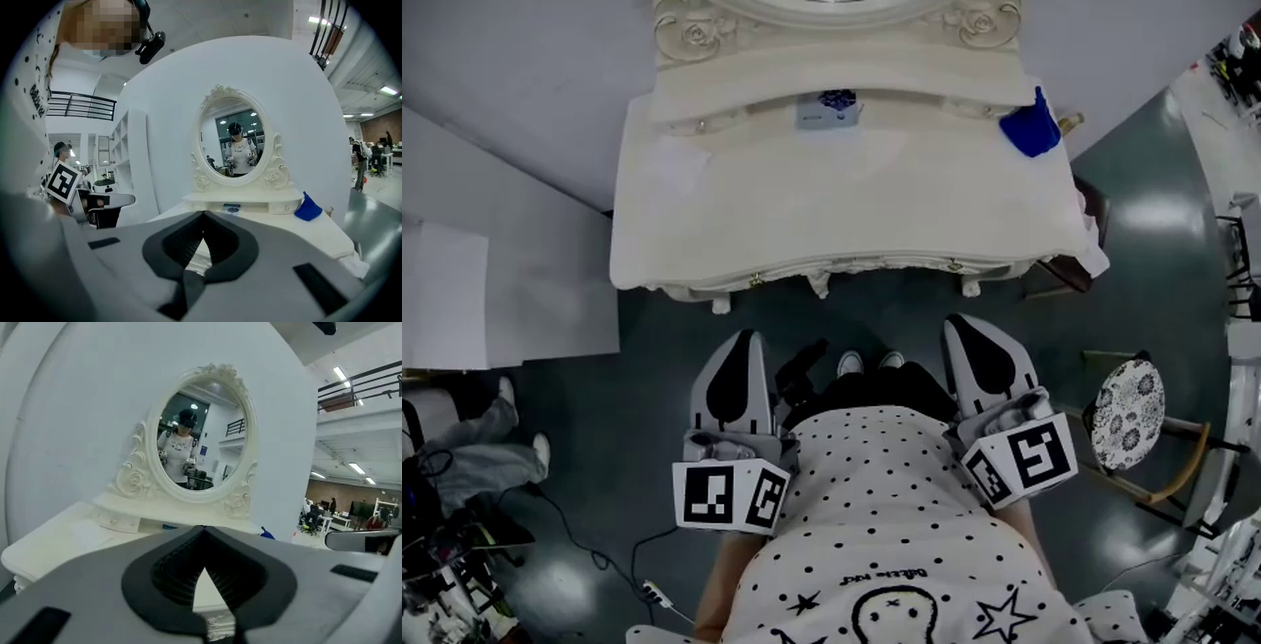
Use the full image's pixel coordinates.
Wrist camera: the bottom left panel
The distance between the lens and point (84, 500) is 55 cm.
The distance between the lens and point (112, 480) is 56 cm.
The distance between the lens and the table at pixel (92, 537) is 39 cm.
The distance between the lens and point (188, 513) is 63 cm.
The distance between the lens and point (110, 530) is 47 cm.
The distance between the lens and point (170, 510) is 61 cm.
